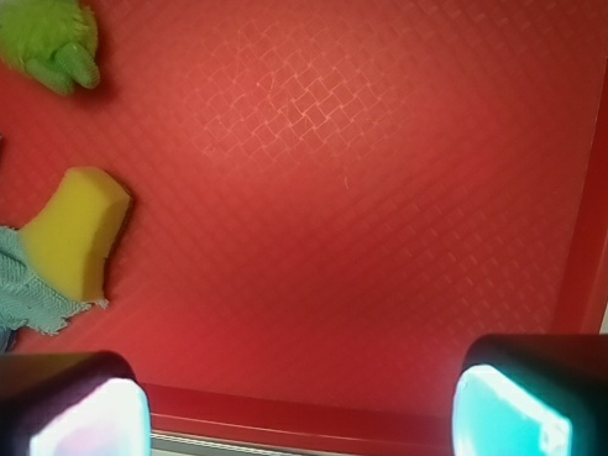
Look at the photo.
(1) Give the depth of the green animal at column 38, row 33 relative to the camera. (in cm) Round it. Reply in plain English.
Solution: The depth of the green animal at column 38, row 33 is 16cm.
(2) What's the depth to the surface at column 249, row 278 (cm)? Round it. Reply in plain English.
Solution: In camera coordinates, the surface at column 249, row 278 has a depth of 21cm.
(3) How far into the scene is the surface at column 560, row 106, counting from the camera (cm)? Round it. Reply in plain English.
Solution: Judging by eye, the surface at column 560, row 106 is 19cm from the camera.
